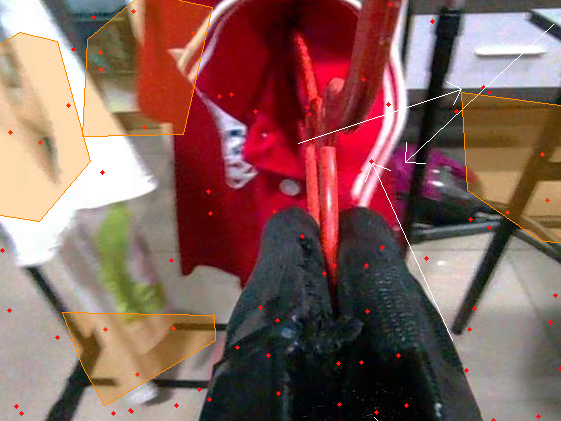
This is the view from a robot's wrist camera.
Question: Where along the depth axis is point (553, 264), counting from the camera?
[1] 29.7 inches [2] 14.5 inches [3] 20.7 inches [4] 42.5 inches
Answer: [4]

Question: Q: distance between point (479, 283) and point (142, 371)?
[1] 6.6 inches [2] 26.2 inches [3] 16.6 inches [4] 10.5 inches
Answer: [2]

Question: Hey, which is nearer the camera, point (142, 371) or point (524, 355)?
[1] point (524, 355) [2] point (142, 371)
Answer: [2]

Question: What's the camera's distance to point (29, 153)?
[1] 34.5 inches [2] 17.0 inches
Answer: [2]

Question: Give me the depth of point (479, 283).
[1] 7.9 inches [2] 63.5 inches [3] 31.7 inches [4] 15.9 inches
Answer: [3]

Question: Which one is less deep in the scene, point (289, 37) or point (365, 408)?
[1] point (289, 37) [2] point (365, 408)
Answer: [2]

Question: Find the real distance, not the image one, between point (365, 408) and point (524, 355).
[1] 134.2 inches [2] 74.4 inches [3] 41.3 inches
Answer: [3]

